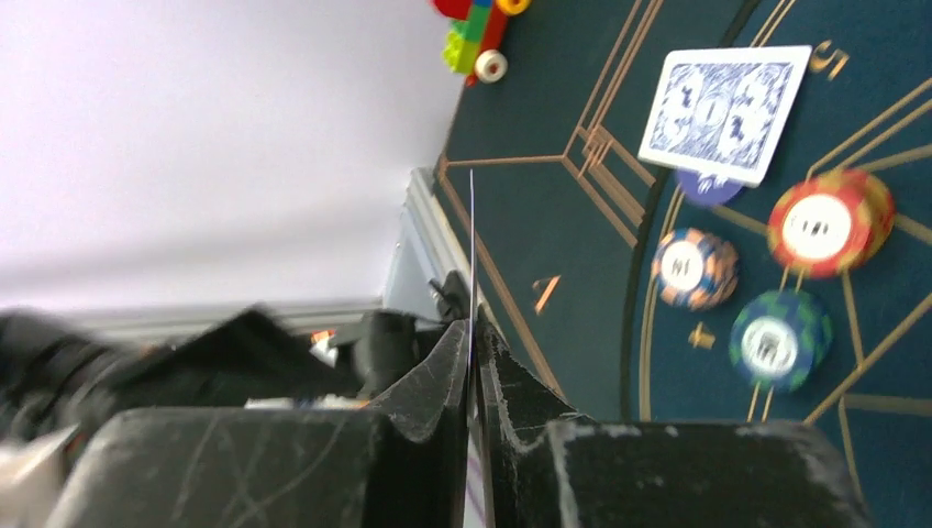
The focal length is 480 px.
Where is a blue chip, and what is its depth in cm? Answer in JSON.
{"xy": [781, 330], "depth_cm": 22.1}
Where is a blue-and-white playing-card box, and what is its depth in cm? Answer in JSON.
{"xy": [729, 87], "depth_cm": 25.2}
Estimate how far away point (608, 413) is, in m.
0.349
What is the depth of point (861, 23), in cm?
20.0
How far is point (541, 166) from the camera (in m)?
0.420
